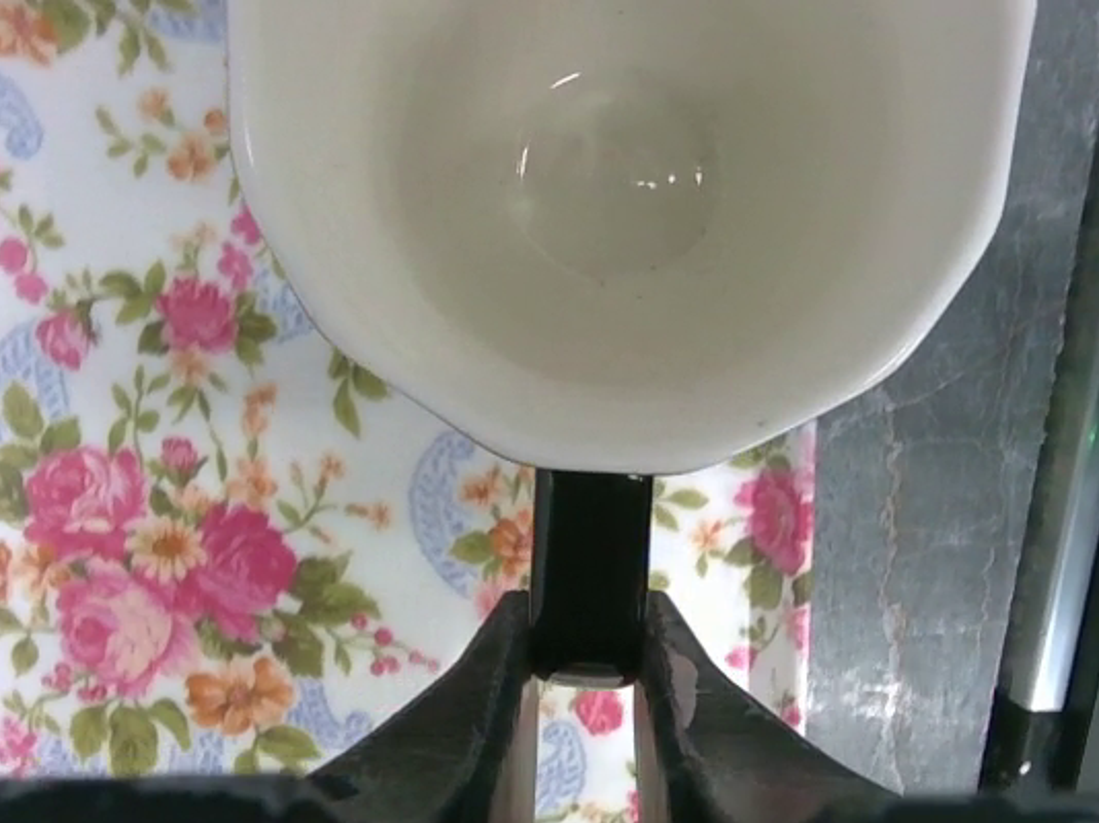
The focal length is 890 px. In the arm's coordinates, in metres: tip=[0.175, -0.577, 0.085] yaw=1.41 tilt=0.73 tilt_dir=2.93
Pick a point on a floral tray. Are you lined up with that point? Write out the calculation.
Floral tray: at (108, 546)
Spot straight below the gripper: (586, 607)
Error right in the image ~ -0.110 m
Error up in the image ~ -0.002 m
Image right, in the arm's axes = (cos(yaw), sin(yaw)) = (cos(1.41), sin(1.41)) = (0.160, 0.987)
Image up, in the arm's axes = (-sin(yaw), cos(yaw)) = (-0.987, 0.160)
Move = error right * image right + error up * image up = -0.110 * (0.160, 0.987) + (-0.002) * (-0.987, 0.160) = (-0.016, -0.109) m
Target = tip + move = (0.175, -0.577) + (-0.016, -0.109) = (0.159, -0.686) m
Length of the move = sqrt((-0.016)**2 + (-0.109)**2) = 0.110 m
Lined up (within 0.02 m)? 0.110 >= 0.02, so no
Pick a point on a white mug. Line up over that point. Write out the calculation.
White mug: at (630, 210)
Spot straight below the gripper: (586, 607)
Error right in the image ~ 0.005 m
Error up in the image ~ 0.061 m
Image right, in the arm's axes = (cos(yaw), sin(yaw)) = (cos(1.41), sin(1.41)) = (0.160, 0.987)
Image up, in the arm's axes = (-sin(yaw), cos(yaw)) = (-0.987, 0.160)
Move = error right * image right + error up * image up = 0.005 * (0.160, 0.987) + 0.061 * (-0.987, 0.160) = (-0.059, 0.015) m
Target = tip + move = (0.175, -0.577) + (-0.059, 0.015) = (0.116, -0.562) m
Length of the move = sqrt((-0.059)**2 + 0.015**2) = 0.061 m
Already lined up (within 0.02 m)? 0.061 >= 0.02, so no
